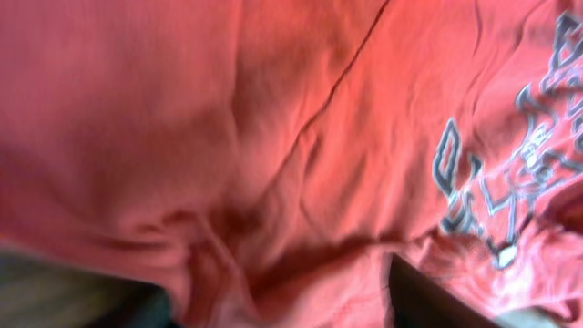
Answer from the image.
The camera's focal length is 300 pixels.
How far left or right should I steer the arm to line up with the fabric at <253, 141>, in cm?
Roughly 1.3cm to the left.
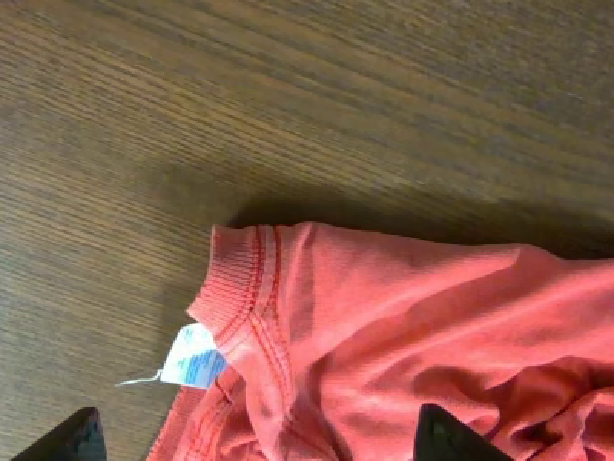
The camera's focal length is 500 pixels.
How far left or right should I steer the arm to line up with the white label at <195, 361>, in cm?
Roughly 2.6cm to the left.
